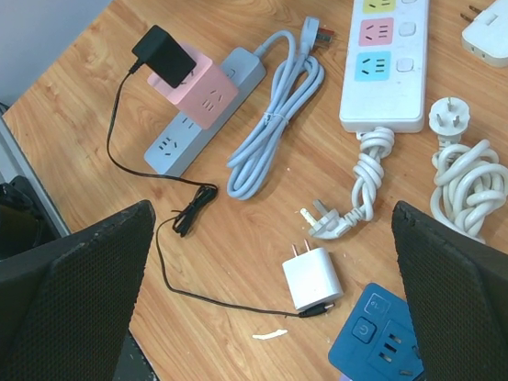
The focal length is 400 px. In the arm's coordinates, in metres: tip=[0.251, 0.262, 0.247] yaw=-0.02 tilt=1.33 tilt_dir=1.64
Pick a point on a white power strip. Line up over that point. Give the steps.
White power strip: pixel (384, 82)
Going straight down, the gripper lands at: (365, 288)
Error right in the image ~ 0.038 m
Error up in the image ~ 0.186 m
Image right, in the arm's axes = (cos(yaw), sin(yaw)) = (cos(-0.02), sin(-0.02)) = (1.000, -0.020)
Image up, in the arm's axes = (-sin(yaw), cos(yaw)) = (0.020, 1.000)
Move = error right * image right + error up * image up = 0.038 * (1.000, -0.020) + 0.186 * (0.020, 1.000) = (0.042, 0.185) m
Target = tip + move = (0.251, 0.262) + (0.042, 0.185) = (0.293, 0.447) m
Length of the move = sqrt(0.042**2 + 0.185**2) = 0.190 m
Lined up to begin with (within 0.02 m)? 0.190 >= 0.02, so no
